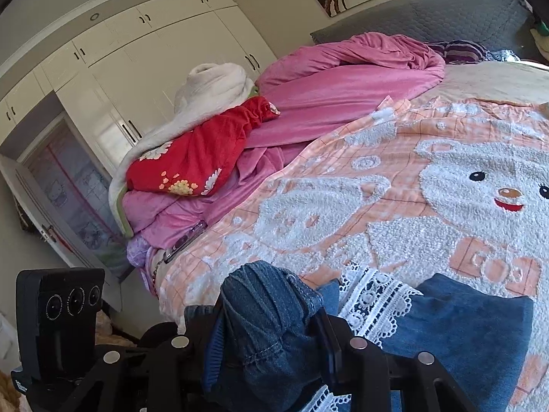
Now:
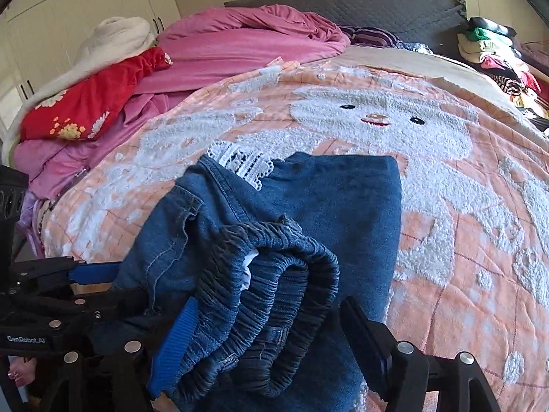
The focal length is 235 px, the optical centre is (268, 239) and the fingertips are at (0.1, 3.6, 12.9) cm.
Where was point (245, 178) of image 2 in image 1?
[380, 315]
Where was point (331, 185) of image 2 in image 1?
[466, 335]
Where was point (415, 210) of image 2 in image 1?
[535, 353]
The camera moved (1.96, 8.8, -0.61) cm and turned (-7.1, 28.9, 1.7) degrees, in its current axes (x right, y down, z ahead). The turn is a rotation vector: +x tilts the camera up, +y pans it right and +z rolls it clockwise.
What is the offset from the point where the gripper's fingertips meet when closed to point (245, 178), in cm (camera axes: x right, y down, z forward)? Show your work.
Match in image 1: (380, 315)
Lens distortion: too large to triangulate
Estimated depth ≈ 18.7 cm
Right of the camera ≈ -1.9 cm
Down from the camera ≈ -5.0 cm
From the fingertips = (right, down, depth) - fingertips = (-1.9, -5.0, 18.7) - (0.1, 3.6, 12.9) = (-2.0, -8.6, 5.8) cm
Would the fingertips close on that exact spot? no
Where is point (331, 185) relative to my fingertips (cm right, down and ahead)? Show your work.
Match in image 1: (466, 335)
Lens distortion: too large to triangulate
Estimated depth ≈ 17.1 cm
Right of the camera ≈ 4.8 cm
Down from the camera ≈ -4.1 cm
From the fingertips = (right, down, depth) - fingertips = (4.8, -4.1, 17.1) - (0.1, 3.6, 12.9) = (4.7, -7.7, 4.2) cm
Would the fingertips close on that exact spot? no
